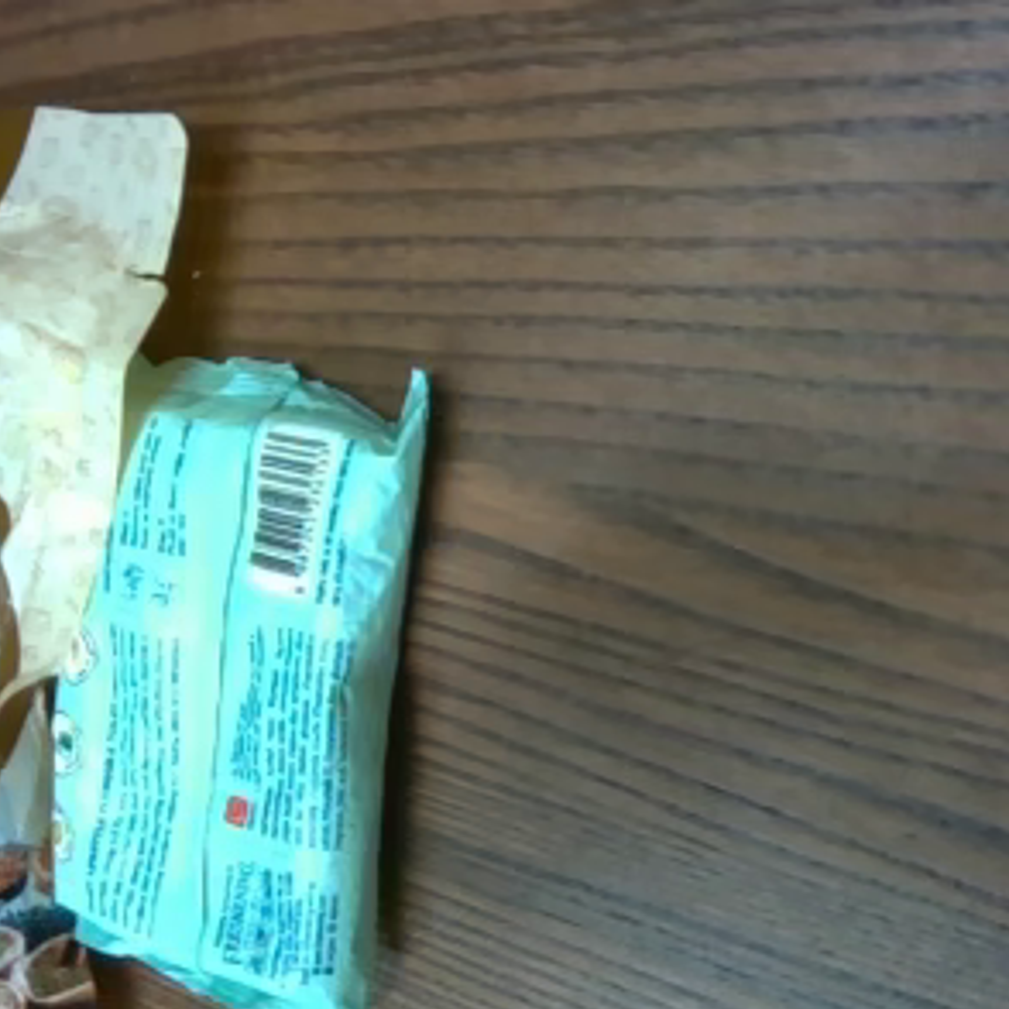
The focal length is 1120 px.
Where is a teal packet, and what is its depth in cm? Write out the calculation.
Pixel: (235, 653)
Edges: (198, 989), (260, 364)
Size in the image = sqrt((260 - 198)^2 + (989 - 364)^2) = 628 px
Physical size ≈ 12.1 cm
Depth = focal length * physical size / size in the image = 1120 * 12.1 / 628 = 21.6 cm
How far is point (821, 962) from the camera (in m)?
0.195
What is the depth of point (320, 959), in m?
0.205
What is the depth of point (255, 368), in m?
0.208
